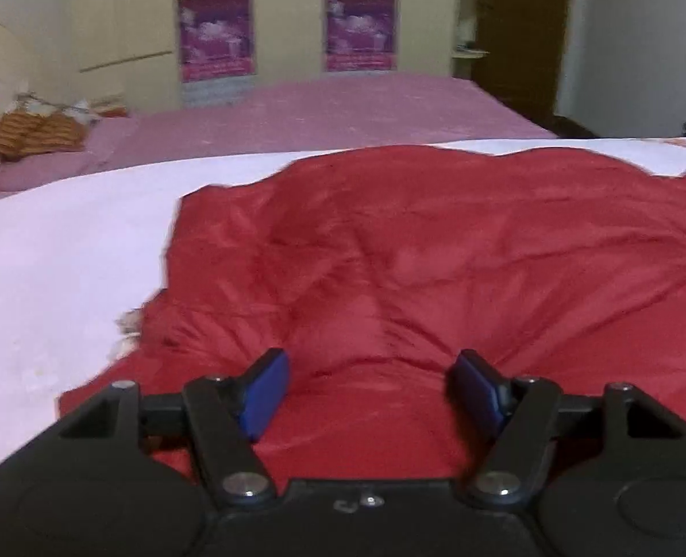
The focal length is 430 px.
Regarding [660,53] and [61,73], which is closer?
[61,73]

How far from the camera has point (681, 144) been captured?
0.480 meters

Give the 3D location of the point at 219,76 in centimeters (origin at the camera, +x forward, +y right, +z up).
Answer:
(196.7, -66.0, 103.8)

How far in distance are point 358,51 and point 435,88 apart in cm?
69.0

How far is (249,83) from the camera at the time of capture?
2.031 meters

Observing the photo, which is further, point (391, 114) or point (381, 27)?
point (381, 27)

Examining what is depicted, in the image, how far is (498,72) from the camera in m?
2.682

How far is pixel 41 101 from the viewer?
118.7 centimetres

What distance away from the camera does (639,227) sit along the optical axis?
0.180m

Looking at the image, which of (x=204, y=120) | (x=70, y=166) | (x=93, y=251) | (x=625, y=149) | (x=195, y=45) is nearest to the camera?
(x=93, y=251)

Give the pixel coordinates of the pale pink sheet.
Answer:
[39, 283]

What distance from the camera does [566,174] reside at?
0.217m

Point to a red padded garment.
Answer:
(470,260)

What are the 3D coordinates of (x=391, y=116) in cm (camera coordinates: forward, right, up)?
(129.0, 15.1, 51.7)

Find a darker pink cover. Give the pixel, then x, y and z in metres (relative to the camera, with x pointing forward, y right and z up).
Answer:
[326, 111], at (1.343, -0.060, 0.556)

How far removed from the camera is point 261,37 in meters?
1.890

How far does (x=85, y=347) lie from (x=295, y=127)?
116.0cm

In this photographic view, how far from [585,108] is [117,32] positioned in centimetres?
320.1

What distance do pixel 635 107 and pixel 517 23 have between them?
40.76 inches

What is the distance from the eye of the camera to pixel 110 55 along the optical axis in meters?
1.729
